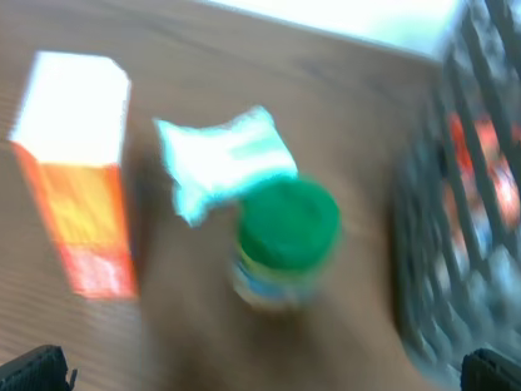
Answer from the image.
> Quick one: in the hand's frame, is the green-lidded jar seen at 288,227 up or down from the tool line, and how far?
1.5 inches down
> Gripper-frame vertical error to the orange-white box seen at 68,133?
1.1 inches up
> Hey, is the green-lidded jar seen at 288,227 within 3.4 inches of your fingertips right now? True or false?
False
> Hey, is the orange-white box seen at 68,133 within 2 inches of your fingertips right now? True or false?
False
